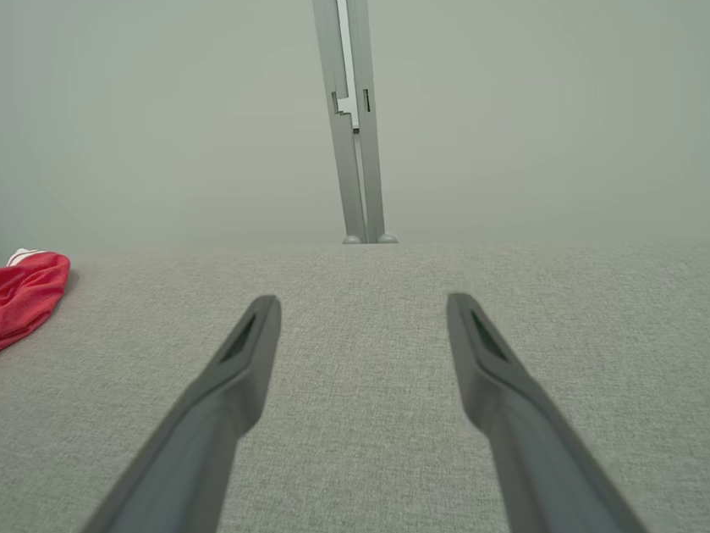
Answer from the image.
Looking through the camera, point (565, 168) is about 69.2 cm away.
The distance between the camera and point (8, 452) comes out to 26.2 cm.
From the camera's viewpoint, the farther of point (685, 505) and point (698, 180) is point (698, 180).
The 3D distance between point (8, 452) and point (691, 283) comes to 52.8 cm.
